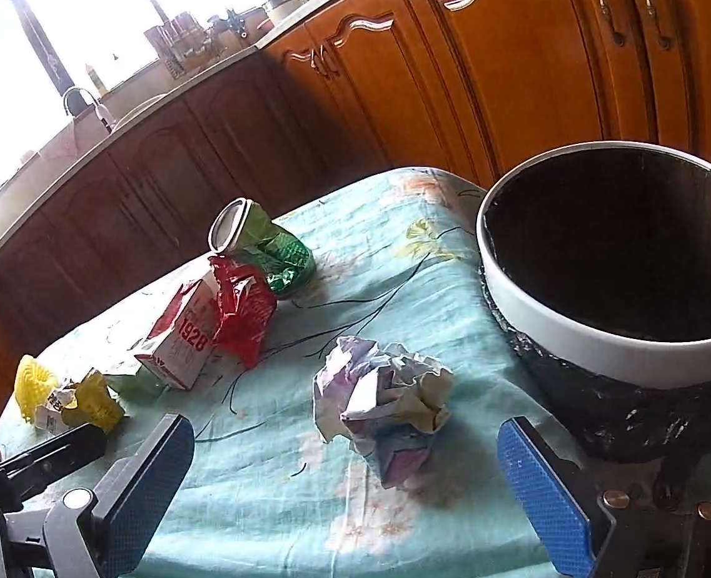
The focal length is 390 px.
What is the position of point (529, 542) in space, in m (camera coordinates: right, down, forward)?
(0.064, 0.089, 0.106)

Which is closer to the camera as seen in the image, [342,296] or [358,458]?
[358,458]

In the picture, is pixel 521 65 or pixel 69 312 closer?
pixel 521 65

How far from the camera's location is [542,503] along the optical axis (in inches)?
3.01

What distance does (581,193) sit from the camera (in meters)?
0.249

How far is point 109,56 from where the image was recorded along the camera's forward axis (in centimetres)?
141.1

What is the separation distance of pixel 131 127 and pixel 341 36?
84.1 cm

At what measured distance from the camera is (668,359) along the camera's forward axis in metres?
0.114

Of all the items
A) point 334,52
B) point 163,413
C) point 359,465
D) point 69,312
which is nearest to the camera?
point 359,465

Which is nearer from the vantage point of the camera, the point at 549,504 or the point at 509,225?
the point at 549,504

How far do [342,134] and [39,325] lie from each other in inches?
55.23

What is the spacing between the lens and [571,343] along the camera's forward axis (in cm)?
14.5

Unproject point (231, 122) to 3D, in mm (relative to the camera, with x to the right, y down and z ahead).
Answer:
(-470, -643, 1341)

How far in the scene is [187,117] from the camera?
1256 millimetres

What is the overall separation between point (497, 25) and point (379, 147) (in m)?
0.635

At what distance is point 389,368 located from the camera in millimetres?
152

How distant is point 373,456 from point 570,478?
0.094 metres

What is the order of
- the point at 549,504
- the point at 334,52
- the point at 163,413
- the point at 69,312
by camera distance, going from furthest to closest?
1. the point at 69,312
2. the point at 334,52
3. the point at 163,413
4. the point at 549,504

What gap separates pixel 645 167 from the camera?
21.7 centimetres

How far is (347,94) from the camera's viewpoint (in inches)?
40.73

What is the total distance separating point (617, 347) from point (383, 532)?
12.0 cm

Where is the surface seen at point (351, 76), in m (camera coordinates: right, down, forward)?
(-0.006, -0.587, 0.958)

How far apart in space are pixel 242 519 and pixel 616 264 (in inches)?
12.44
